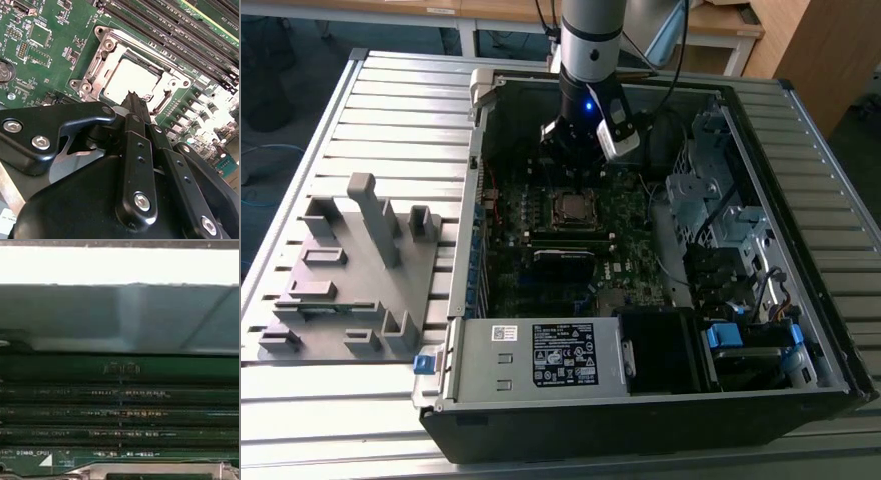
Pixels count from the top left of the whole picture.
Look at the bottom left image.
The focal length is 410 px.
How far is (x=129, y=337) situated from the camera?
6.85 inches

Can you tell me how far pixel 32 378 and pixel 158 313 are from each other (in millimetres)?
97

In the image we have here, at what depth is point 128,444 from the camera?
20.0cm

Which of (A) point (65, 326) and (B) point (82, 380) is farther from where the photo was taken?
(B) point (82, 380)

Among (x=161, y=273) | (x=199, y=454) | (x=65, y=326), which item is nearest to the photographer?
(x=161, y=273)

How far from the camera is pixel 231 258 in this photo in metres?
0.058

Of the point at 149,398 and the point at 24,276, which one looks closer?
the point at 24,276

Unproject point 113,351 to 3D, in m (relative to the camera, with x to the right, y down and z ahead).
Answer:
(-0.003, -0.004, 0.199)

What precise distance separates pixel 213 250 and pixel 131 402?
0.148m

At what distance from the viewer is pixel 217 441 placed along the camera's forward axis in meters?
0.198

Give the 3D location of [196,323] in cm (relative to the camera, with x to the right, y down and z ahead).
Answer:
(2.6, -1.2, 13.9)

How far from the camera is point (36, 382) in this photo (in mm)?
205

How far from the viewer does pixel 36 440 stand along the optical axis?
7.93 inches

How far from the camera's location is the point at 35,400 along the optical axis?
0.671ft

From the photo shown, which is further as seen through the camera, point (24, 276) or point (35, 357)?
point (35, 357)

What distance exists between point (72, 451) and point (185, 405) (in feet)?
0.197

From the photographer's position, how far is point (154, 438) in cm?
19.9

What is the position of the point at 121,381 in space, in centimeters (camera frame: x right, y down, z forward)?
(0.1, 1.1, 20.4)

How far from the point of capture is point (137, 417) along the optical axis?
0.659ft

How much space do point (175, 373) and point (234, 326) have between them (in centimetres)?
6.5

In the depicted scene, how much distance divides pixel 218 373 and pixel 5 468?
116mm

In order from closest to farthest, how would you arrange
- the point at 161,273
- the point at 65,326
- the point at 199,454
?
the point at 161,273 → the point at 65,326 → the point at 199,454

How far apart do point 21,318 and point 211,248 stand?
11.2 centimetres
